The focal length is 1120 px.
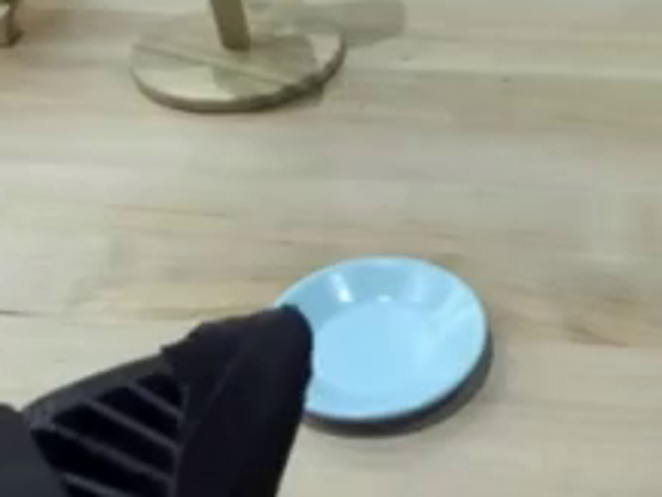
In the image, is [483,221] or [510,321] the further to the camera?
[483,221]

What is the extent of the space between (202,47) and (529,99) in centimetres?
16.3

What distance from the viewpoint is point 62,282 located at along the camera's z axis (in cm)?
45.3

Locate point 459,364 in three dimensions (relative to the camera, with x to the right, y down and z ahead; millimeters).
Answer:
(44, 40, 380)

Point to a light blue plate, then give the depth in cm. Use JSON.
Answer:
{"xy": [379, 336], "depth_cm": 40.2}

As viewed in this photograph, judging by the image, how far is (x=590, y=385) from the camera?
1.235 ft

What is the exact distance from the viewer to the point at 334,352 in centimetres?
40.0

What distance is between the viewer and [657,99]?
1.663ft

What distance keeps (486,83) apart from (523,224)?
11.0 centimetres

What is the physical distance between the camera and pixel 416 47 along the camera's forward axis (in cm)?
56.5

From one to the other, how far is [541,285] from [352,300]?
71 mm

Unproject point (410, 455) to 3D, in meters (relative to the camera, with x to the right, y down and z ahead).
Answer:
(0.026, 0.067, 0.364)

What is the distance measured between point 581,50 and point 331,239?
0.598ft

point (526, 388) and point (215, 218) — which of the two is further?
point (215, 218)

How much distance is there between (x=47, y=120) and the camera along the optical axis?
54.4cm

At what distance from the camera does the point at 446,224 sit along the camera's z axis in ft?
1.489

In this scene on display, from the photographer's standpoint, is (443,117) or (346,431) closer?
(346,431)

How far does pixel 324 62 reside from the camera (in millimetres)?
546
